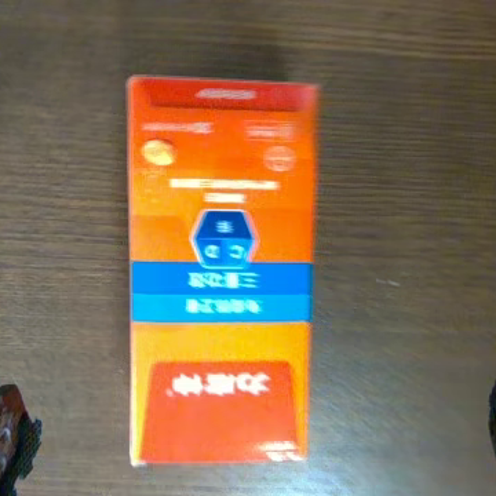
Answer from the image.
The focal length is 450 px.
Give me a length estimate for the orange box.
(a) 78 mm (b) 42 mm (c) 23 mm (d) 145 mm
d
Does the orange box surpass 100 mm in width?
(a) No (b) Yes
a
